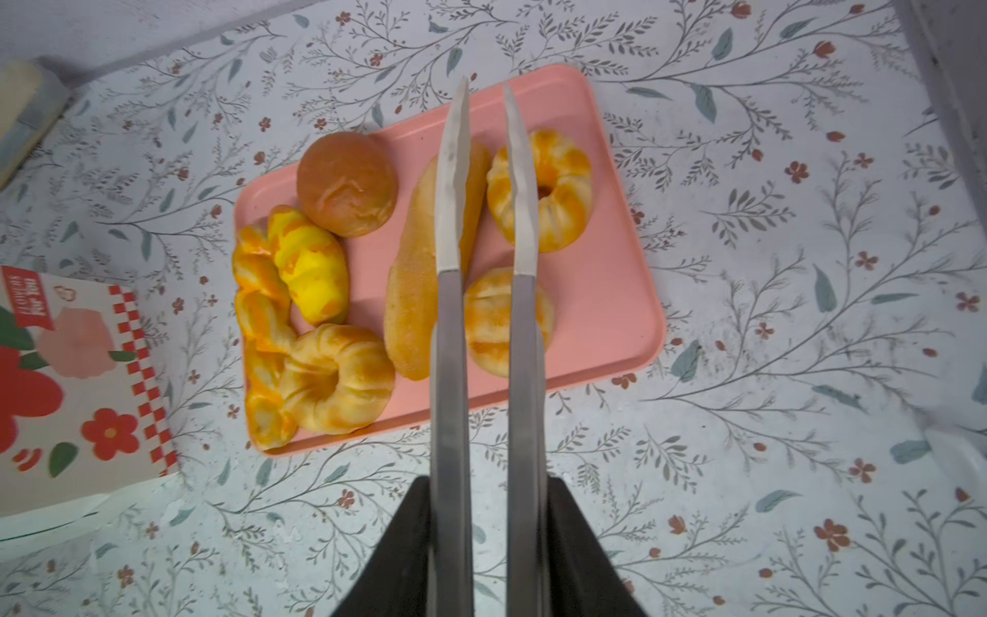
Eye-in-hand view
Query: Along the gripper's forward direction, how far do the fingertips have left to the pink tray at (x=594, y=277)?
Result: About 0.21 metres
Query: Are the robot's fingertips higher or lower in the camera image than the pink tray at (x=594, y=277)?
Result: Lower
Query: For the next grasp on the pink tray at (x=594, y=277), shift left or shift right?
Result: Right
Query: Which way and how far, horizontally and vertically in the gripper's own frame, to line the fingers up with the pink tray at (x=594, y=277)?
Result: Right by 0.09 metres, then down by 0.03 metres
